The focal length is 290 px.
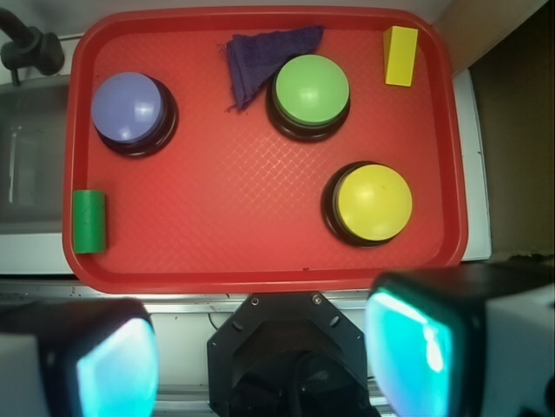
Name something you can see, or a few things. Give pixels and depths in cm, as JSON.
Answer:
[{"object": "red tray", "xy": [261, 261], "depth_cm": 29.1}]

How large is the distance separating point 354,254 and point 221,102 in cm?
21.1

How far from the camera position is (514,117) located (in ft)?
0.88

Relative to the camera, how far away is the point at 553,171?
232mm

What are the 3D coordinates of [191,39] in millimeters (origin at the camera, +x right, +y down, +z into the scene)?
(-79, -189, 304)

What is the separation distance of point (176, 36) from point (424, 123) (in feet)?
0.94

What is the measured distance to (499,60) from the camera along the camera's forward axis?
0.28 m

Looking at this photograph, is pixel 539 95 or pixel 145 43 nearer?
pixel 539 95

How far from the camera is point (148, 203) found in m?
0.29

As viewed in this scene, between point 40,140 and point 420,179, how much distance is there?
0.41 metres

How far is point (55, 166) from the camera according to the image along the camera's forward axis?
0.29 metres

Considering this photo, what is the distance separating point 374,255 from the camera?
0.29 meters

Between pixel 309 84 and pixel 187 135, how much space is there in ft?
0.44

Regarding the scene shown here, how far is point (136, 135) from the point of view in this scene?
0.883 feet

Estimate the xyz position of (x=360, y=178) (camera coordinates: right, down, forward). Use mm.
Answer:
(89, -31, 262)

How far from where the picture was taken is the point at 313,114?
0.27m
